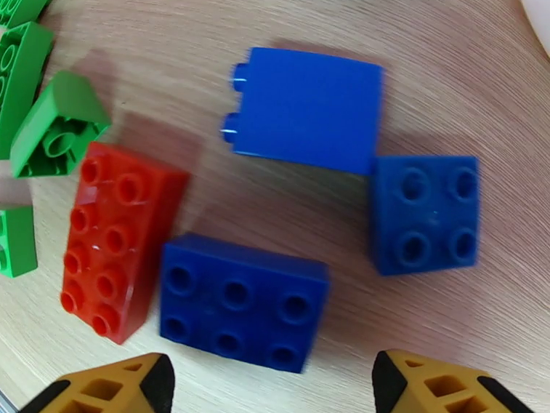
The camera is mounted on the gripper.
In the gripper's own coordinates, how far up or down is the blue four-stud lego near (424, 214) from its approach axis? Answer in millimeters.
up 53 millimeters
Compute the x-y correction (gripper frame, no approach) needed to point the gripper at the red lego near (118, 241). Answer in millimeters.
left 48 millimeters, then up 40 millimeters
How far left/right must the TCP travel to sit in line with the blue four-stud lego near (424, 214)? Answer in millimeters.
right 38 millimeters
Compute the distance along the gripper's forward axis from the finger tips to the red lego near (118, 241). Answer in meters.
0.015 meters
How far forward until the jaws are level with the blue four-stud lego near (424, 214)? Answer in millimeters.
8 millimeters
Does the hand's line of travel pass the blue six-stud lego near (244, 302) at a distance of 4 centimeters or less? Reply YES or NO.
YES
